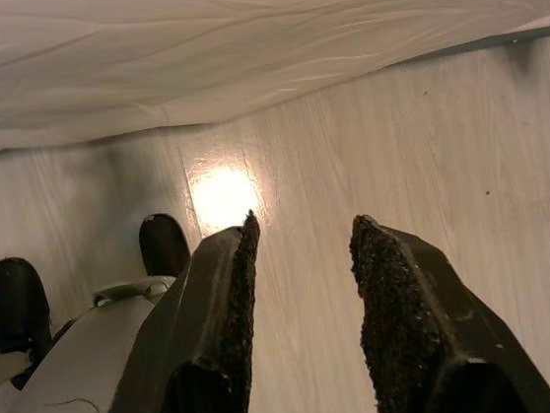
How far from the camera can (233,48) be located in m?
0.306

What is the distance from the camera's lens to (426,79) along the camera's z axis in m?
0.727

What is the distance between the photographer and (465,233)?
0.753m

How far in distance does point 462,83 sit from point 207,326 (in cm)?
81.8

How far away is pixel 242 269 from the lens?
0.080 m

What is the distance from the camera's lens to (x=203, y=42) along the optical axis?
282 millimetres

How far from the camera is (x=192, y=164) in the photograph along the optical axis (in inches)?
25.02

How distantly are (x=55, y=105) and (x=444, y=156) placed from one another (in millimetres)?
653

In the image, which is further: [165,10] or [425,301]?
[165,10]

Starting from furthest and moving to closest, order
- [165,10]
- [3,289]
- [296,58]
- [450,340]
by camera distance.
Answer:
[3,289] > [296,58] > [165,10] > [450,340]

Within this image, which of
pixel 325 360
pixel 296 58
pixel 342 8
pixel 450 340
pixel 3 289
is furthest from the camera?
pixel 325 360

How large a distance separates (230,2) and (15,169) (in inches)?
19.69

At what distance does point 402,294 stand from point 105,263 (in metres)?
0.613

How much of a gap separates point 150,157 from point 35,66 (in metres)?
0.376

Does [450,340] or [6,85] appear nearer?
[450,340]

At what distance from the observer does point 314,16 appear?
0.956ft

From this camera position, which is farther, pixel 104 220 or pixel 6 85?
pixel 104 220

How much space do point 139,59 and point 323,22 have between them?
14.2cm

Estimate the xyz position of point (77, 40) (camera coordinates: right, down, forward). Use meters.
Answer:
(-0.120, -0.100, 0.235)

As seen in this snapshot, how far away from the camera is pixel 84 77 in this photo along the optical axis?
28.1 cm

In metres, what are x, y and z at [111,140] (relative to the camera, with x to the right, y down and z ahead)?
(-0.252, -0.103, 0.606)

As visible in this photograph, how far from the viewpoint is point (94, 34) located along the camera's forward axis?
233 mm

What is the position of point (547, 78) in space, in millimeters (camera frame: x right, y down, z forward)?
(556, -262, 810)
